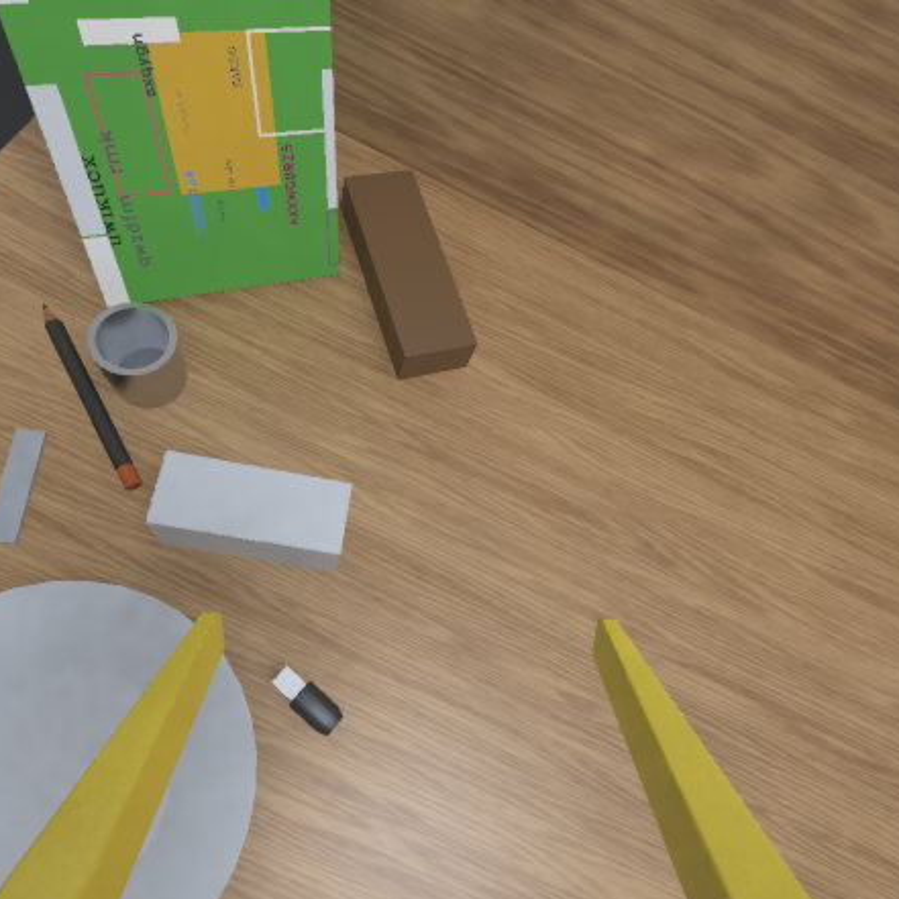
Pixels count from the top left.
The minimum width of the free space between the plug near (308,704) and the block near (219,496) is 5.7 cm.
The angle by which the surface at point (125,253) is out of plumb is 22°.
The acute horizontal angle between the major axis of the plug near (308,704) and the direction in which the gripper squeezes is 39°.
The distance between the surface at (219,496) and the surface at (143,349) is 13.4 cm.
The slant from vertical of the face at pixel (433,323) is 90°.
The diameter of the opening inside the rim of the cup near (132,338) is 4.0 cm.
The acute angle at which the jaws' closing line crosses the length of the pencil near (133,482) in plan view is 58°.
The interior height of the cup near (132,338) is 4.1 cm.
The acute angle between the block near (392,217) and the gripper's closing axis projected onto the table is 72°.
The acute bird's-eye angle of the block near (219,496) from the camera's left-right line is 6°.
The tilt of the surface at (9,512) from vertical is 89°.
